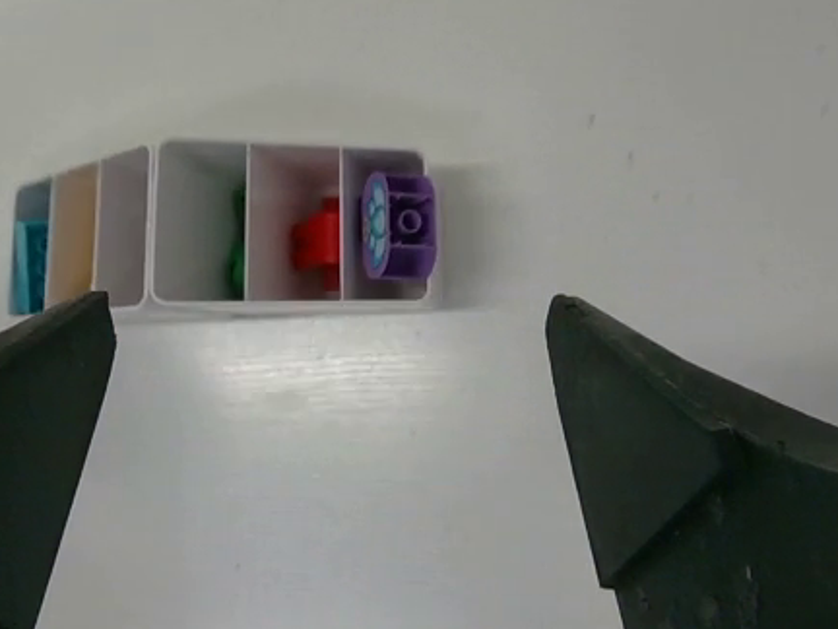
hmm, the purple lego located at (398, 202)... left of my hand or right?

right

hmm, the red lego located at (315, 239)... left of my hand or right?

left

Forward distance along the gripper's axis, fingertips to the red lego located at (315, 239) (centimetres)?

approximately 21.7 cm

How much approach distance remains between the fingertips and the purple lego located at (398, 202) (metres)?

approximately 0.214 m

